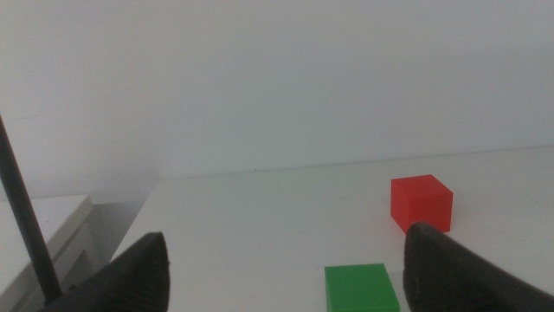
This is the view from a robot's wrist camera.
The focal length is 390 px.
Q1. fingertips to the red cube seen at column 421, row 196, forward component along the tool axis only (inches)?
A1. ~11.4 in

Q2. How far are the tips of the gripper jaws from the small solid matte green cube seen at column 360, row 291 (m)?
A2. ~0.213 m

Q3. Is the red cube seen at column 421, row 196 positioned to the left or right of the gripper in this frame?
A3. Right

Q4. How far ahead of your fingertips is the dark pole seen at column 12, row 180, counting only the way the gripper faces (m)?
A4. ~0.267 m

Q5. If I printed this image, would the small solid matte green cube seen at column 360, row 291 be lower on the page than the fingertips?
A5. Yes

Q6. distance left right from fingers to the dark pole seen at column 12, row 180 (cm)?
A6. 27.3 cm left

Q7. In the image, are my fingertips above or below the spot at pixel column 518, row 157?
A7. Below

